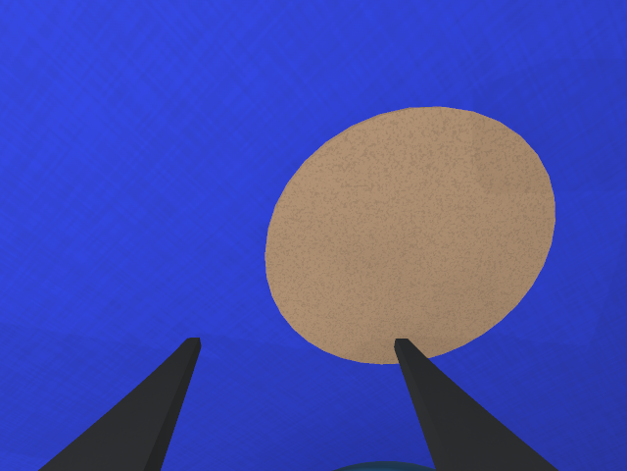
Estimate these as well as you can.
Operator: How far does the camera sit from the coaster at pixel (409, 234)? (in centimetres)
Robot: Estimated at 10.9 cm.
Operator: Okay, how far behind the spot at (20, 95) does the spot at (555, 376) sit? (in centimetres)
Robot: My estimate is 7.3 cm.
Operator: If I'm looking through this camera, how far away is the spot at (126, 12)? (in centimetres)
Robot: Estimated at 7.7 cm.
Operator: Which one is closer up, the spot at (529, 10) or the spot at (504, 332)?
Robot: Pretty sure it's the spot at (529, 10).
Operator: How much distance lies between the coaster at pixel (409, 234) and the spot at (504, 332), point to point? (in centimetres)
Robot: 7.1 cm
